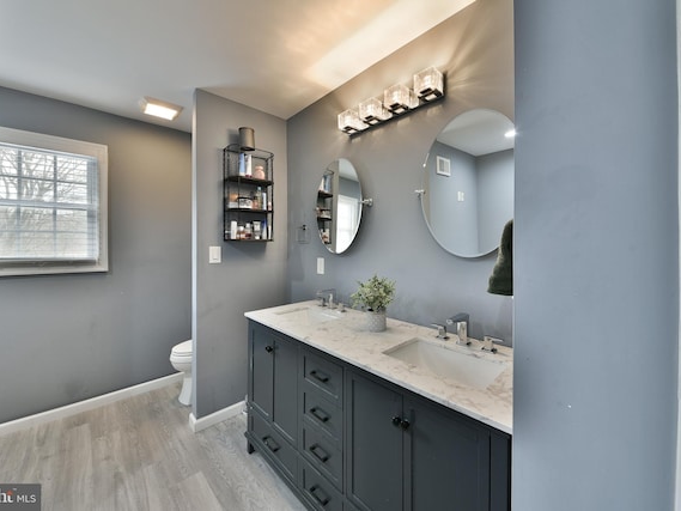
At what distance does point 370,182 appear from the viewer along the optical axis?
1.89 meters

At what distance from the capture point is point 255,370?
5.94ft

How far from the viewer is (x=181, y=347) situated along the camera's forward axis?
2.44m

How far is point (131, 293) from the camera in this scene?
2552mm

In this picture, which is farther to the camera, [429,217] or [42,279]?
[42,279]

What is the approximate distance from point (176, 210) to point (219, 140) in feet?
3.25

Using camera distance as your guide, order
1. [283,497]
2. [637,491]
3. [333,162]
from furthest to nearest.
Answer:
[333,162]
[283,497]
[637,491]

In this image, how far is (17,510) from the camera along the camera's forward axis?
119 centimetres

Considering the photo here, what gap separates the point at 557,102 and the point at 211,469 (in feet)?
7.44

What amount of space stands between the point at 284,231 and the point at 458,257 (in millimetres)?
1623

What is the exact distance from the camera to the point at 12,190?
2025 mm

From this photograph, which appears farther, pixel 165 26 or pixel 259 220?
pixel 259 220

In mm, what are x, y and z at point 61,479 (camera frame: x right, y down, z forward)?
(-1577, 1265, 1620)

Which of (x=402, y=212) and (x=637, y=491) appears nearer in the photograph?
(x=637, y=491)

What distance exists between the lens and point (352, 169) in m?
1.98

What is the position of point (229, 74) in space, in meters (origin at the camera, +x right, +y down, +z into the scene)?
(-0.75, -1.22, 1.93)

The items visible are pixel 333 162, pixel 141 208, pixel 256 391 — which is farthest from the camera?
pixel 141 208

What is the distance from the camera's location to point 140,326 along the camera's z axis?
2.60 metres

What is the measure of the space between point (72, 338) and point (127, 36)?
87.1 inches

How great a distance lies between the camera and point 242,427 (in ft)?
7.00

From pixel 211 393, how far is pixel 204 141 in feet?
6.17

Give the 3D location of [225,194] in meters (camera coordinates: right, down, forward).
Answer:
(-0.90, -0.48, 2.23)

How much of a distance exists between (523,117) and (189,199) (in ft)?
9.78
